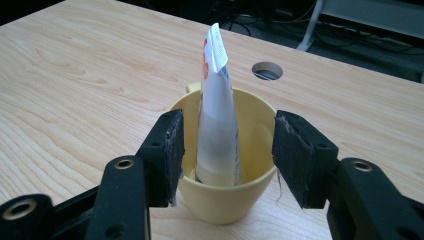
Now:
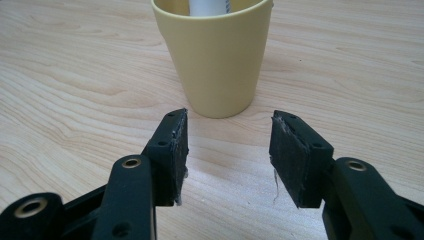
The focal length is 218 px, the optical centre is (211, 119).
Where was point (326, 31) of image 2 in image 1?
[333, 118]
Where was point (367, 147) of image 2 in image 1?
out of view
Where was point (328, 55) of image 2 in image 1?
hidden
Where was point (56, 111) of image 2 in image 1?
[50, 187]
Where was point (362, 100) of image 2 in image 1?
hidden
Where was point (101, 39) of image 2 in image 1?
[105, 93]
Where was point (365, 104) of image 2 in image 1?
hidden
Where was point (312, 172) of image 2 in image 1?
on the gripper
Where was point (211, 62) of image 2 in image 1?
[215, 206]
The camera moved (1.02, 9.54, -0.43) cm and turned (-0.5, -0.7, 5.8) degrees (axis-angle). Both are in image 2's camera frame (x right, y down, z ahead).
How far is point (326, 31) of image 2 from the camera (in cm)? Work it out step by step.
In image 1: (333, 118)
Lens distortion: small
Without the rotation = (333, 118) rotated by (0.5, 0.7, -5.8) degrees = (336, 104)
Disparity in y = 104 − 31 = 73 px
Pixels from centre = 104 − 119 = -15 px
Depth = (focal length × move down − pixels from centre × move ahead) ÷ disparity = (218 × 9.54 − (-15) × (-0.43)) ÷ 73 = (2079.72 − 6.45) ÷ 73 = 2073.27 ÷ 73 = 28.4 cm
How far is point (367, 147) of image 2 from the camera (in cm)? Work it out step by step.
In image 1: out of view, so can't triangulate
Depth by eye ≈ 17.5 cm
